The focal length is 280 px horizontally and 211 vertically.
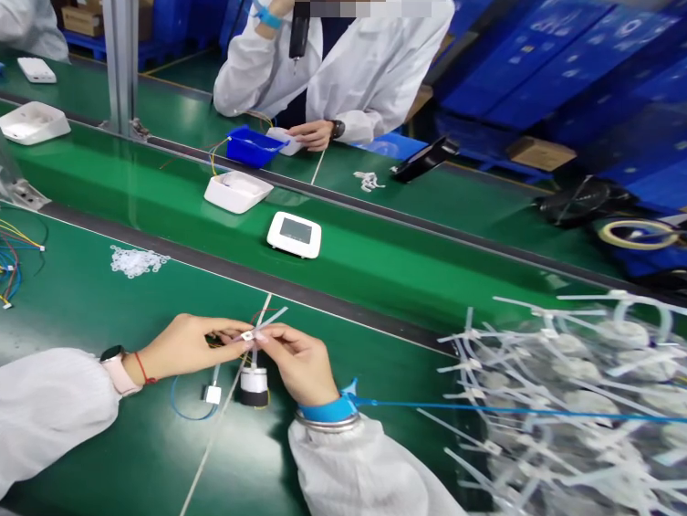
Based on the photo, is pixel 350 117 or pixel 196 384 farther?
pixel 350 117

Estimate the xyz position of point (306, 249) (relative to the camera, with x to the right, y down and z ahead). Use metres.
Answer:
(-0.054, -0.019, 0.510)

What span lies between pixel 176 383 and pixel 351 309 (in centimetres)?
28.4

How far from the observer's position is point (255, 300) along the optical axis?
0.39 m

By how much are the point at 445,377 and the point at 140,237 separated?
19.43 inches

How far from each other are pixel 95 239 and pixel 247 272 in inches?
9.34

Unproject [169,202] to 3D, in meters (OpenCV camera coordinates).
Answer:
(-0.316, -0.153, 0.499)

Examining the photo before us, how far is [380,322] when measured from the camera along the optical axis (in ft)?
1.59

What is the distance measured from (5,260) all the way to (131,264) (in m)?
0.16

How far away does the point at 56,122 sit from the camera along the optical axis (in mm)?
396

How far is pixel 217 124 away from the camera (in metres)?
0.77

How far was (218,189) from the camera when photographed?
0.48 m

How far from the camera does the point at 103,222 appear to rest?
0.35m

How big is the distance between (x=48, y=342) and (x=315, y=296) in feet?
1.19

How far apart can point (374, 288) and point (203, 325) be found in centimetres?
32.1

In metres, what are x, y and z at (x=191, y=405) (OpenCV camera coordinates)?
(-0.141, 0.206, 0.259)

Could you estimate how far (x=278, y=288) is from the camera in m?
0.43

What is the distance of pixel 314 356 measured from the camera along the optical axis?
31.0 centimetres

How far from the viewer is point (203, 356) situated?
0.24m
